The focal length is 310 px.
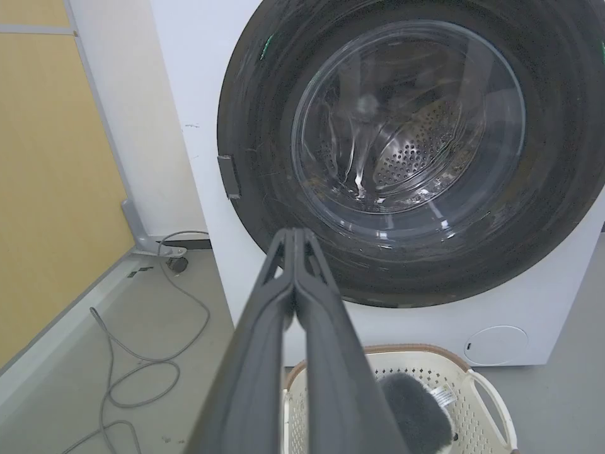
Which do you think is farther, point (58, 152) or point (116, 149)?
point (116, 149)

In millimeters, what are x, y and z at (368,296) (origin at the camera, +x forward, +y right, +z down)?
(500, 104, 112)

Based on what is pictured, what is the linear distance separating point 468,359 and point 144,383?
0.712m

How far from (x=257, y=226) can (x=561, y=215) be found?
41.6 centimetres

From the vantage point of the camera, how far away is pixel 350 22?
34.0 cm

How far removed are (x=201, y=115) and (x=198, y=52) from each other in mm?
78

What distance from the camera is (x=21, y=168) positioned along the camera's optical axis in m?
0.737

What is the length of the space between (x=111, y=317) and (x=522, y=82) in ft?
3.660

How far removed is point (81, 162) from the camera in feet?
2.997

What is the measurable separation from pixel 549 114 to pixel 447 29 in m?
0.159

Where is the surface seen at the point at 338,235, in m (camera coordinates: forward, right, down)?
(0.497, 0.057, 0.014)

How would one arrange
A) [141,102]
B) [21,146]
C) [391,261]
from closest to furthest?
[391,261]
[21,146]
[141,102]

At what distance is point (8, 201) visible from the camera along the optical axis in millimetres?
709

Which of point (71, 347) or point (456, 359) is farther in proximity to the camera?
point (71, 347)

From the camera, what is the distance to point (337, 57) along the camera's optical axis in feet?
1.235

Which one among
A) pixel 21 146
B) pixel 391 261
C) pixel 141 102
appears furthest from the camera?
pixel 141 102

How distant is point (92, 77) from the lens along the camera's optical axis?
3.081ft

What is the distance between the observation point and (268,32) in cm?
33.9

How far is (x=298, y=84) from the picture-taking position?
0.386 m

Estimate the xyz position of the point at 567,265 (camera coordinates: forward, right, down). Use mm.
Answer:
(484, 423, 62)

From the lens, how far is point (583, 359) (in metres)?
0.630

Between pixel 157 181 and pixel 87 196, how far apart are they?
8.99 inches

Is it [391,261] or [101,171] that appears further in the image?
[101,171]
